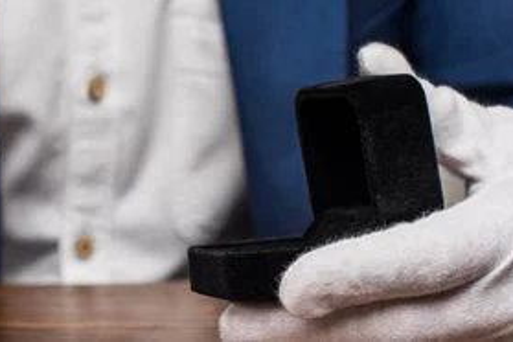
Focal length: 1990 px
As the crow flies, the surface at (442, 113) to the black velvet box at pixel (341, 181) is 4 cm.
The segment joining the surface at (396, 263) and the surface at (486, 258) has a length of 4 cm.
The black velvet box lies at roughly 69 cm from the camera.
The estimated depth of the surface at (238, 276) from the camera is 64 cm.
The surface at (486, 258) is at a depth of 64 cm.
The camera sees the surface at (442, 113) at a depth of 69 cm.
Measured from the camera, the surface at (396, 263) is 62 cm away.
